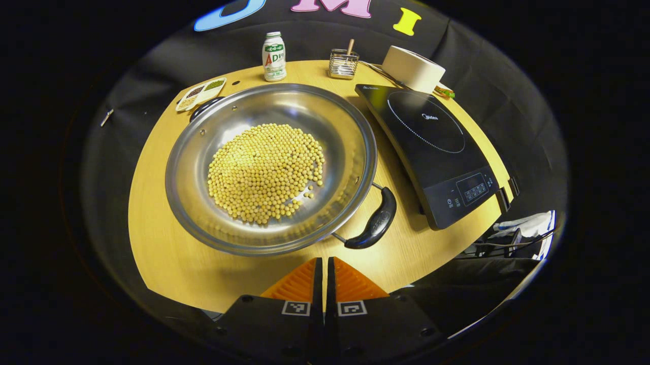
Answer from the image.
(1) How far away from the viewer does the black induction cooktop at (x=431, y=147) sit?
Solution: ~231mm
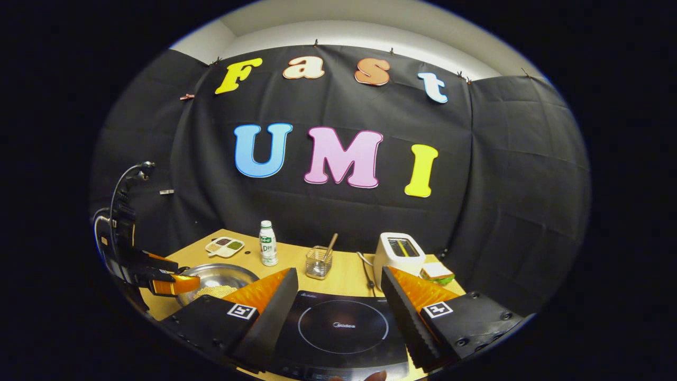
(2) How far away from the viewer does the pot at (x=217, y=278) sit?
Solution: ~350mm
